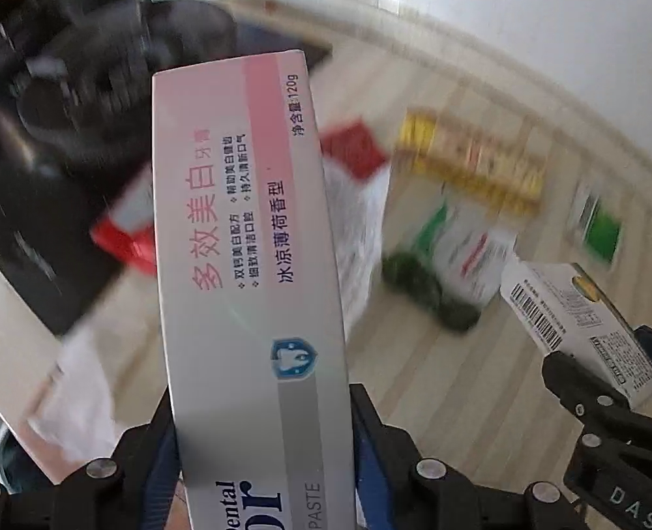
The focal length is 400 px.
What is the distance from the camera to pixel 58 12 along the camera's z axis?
498 millimetres

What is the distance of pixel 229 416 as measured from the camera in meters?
0.092

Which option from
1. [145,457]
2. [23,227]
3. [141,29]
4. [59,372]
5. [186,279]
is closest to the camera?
[145,457]

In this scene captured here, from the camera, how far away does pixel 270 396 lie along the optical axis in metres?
0.093

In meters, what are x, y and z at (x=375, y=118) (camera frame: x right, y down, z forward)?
(0.059, -0.162, 0.420)

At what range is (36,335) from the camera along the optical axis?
316 mm

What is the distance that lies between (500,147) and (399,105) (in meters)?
0.126

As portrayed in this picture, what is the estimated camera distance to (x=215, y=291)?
9.5 centimetres

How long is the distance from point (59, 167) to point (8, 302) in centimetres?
17.4

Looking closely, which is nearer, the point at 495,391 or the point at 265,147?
the point at 265,147

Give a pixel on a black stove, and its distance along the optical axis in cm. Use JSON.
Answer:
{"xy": [79, 106], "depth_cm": 38.2}

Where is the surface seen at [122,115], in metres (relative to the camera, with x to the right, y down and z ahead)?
(-0.224, -0.176, 0.385)

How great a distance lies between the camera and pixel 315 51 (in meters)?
0.464

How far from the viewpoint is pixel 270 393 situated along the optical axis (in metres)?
0.093

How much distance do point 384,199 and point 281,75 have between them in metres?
0.279

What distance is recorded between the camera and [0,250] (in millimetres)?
345

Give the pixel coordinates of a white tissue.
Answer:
(79, 399)

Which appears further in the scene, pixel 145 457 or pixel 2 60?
pixel 2 60
